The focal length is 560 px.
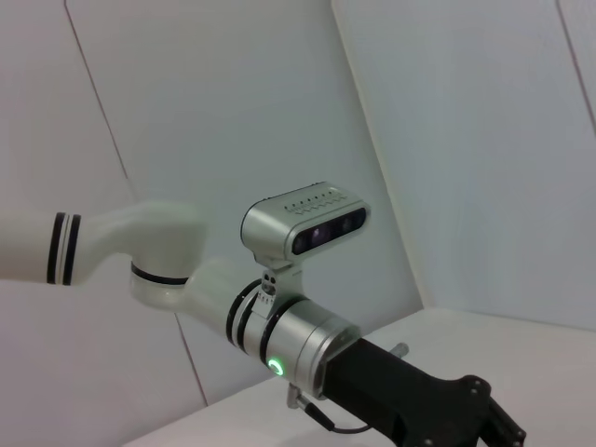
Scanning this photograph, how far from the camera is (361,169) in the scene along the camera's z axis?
3.078 ft

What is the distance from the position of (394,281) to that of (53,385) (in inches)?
21.10

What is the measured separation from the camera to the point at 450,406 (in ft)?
1.148

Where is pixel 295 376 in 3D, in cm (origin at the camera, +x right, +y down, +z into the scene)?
(-0.6, 10.9, 40.6)

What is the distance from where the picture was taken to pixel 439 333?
812 millimetres

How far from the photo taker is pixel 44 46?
2.514 ft

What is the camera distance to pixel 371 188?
0.943m

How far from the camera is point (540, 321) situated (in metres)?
0.748

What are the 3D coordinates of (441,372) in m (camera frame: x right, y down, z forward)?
(0.165, 0.178, 0.681)

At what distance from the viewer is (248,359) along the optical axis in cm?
85.1

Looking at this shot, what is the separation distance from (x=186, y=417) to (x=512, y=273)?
1.614ft

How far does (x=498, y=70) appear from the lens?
690mm

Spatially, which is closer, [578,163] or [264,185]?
[578,163]

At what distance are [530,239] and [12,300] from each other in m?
0.673

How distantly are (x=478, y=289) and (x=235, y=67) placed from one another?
0.494 metres

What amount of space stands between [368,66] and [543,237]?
38.3cm

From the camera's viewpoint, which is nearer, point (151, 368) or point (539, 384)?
point (539, 384)

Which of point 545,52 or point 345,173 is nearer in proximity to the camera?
point 545,52

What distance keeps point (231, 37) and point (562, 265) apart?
566 millimetres

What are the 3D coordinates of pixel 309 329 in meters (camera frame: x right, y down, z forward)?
(0.004, 0.075, 0.407)

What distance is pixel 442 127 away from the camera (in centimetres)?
80.2
